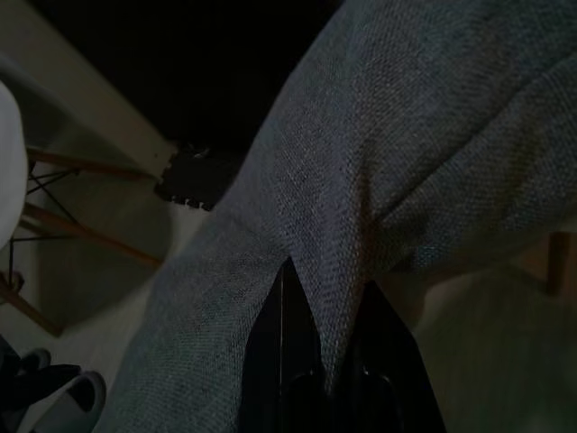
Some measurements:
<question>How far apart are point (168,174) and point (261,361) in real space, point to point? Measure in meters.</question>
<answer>1.078 meters</answer>
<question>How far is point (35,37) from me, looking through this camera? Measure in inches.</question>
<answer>32.1 inches</answer>
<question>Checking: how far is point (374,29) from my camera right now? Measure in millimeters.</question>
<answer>78 millimeters</answer>
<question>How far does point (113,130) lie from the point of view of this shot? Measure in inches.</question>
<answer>37.1 inches</answer>
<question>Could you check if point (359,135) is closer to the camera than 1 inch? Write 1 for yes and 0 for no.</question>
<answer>0</answer>
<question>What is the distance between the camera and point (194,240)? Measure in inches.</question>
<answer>6.2 inches</answer>
